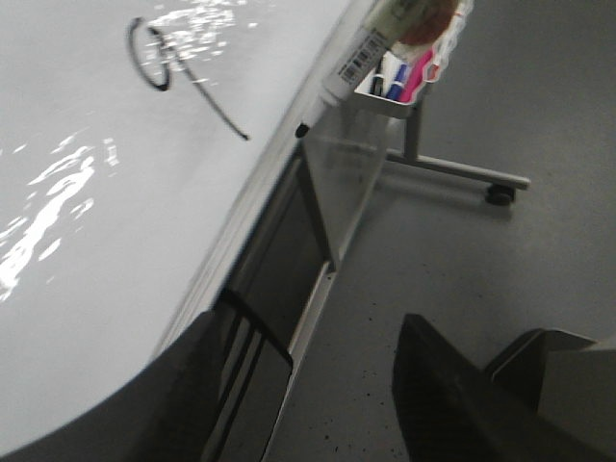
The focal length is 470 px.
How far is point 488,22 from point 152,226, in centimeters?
Approximately 149.5 centimeters

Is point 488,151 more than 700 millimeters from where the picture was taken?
Yes

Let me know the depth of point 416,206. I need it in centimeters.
Approximately 121.8 centimeters

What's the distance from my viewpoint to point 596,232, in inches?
Approximately 43.7 inches

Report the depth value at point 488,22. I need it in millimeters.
Approximately 1485 millimeters

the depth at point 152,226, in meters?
Approximately 0.276 meters

